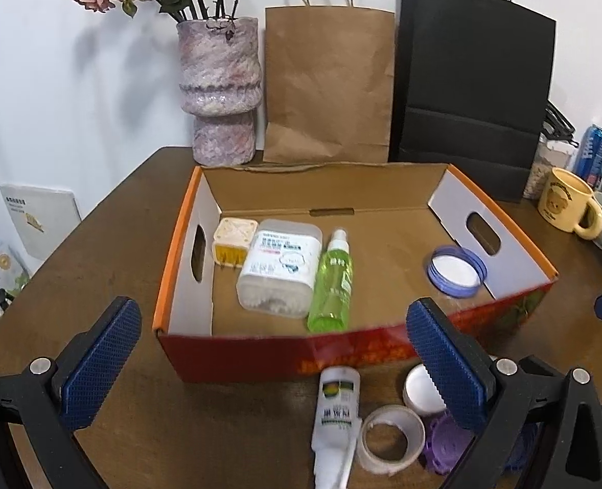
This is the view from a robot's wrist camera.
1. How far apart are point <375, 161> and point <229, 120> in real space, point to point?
237 mm
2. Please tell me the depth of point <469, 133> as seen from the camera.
404 mm
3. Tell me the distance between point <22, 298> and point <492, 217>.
524 mm
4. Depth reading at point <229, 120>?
437 mm
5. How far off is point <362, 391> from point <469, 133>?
389 mm
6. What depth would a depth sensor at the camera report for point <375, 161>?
479 mm
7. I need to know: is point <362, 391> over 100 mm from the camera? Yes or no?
Yes
